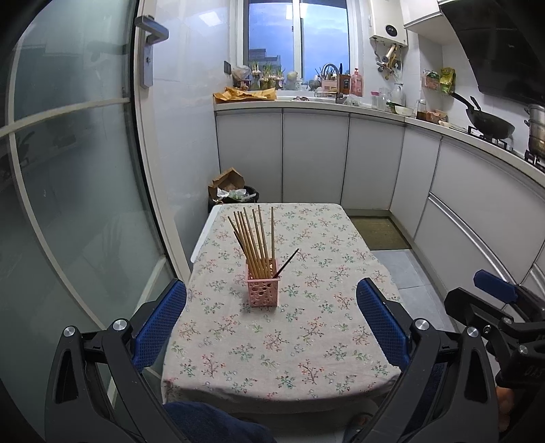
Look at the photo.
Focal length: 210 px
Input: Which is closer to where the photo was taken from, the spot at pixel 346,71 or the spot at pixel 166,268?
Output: spot at pixel 166,268
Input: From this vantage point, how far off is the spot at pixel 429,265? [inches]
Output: 35.3
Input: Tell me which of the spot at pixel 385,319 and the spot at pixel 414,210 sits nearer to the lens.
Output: spot at pixel 385,319
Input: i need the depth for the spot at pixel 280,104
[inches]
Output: 41.5
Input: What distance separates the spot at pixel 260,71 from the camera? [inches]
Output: 55.9
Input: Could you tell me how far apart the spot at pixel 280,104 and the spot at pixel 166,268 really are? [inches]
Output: 40.5
